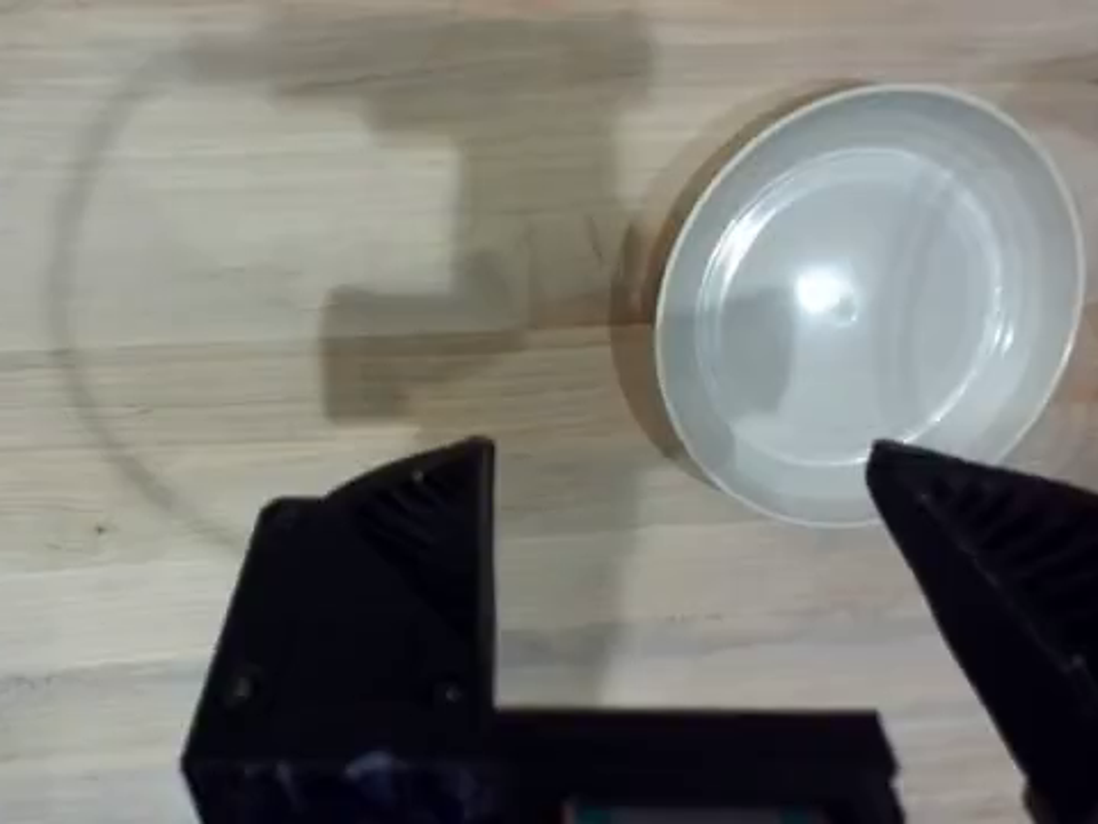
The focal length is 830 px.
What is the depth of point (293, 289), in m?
0.322
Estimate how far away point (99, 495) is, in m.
0.336
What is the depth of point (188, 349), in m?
0.324
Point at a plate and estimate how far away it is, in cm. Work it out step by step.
Location: (868, 300)
Edge pixels: (660, 392), (1075, 206)
Apparent span = √((1075 - 660)² + (392 - 206)²) = 455 px
Physical span ≈ 18.8 cm
Distance = focal length · physical span / apparent span = 830 · 18.8 / 455 = 34.3 cm
